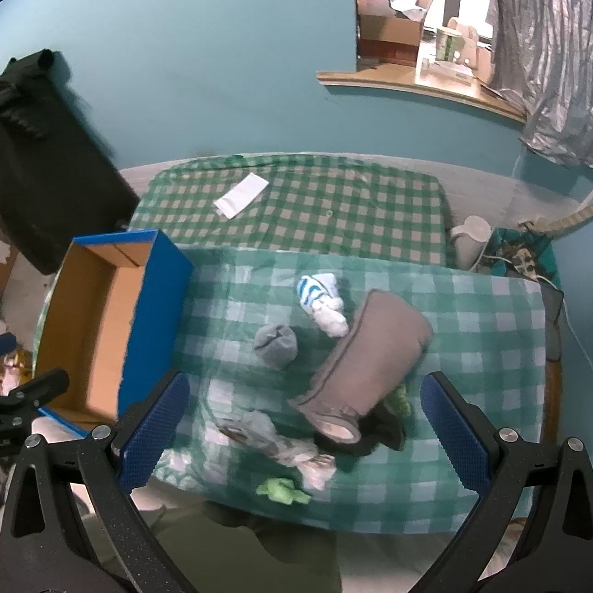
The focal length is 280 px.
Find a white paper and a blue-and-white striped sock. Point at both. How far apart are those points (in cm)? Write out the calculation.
White paper: at (242, 195), depth ≈ 93.2 cm
Blue-and-white striped sock: at (321, 301), depth ≈ 35.4 cm
Offset across the image ≈ 43.3 cm
Depth offset = 93.2 − 35.4 = 57.8 cm
Total distance = √(offset across the image² + depth offset²) = √(43.3² + 57.8²) = 72.2 cm
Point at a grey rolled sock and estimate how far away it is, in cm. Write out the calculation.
Location: (275, 344)
Edges: (260, 328), (293, 360)
Size in pixels = √((293 − 260)² + (360 − 328)²) = 46 px
Physical size ≈ 5.7 cm
Distance from the camera = focal length × physical size / size in pixels = 280 × 5.7 / 46 = 34.7 cm
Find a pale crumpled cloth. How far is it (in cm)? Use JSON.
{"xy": [270, 437], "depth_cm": 29.1}
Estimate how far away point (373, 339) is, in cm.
32.6
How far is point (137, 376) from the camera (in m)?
0.300
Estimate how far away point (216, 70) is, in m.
0.608
